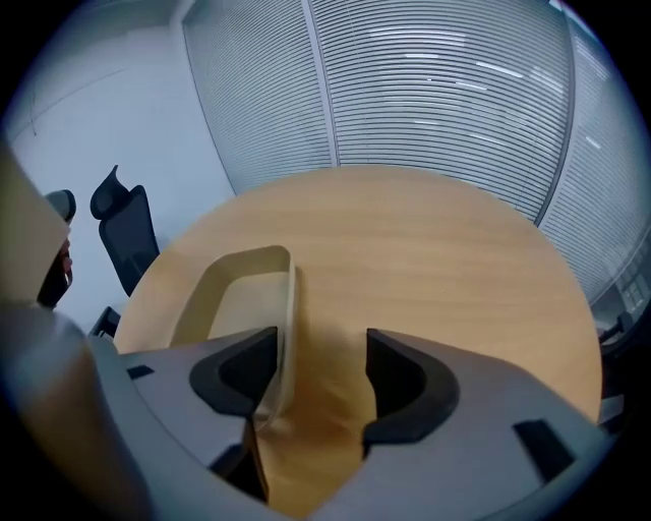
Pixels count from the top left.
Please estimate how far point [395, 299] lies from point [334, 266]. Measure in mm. 87 millimetres
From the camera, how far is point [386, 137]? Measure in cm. 54.7 centimetres
